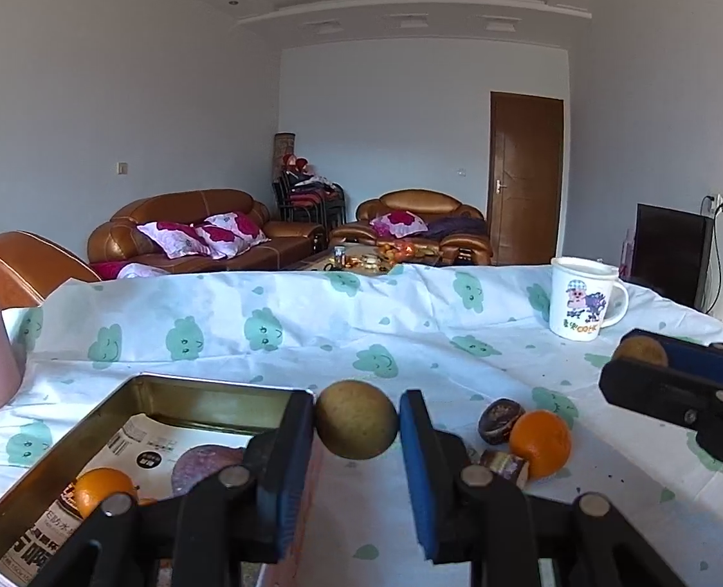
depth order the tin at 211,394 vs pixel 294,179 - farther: pixel 294,179
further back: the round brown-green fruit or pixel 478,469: the round brown-green fruit
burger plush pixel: burger plush not found
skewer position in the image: not in this picture
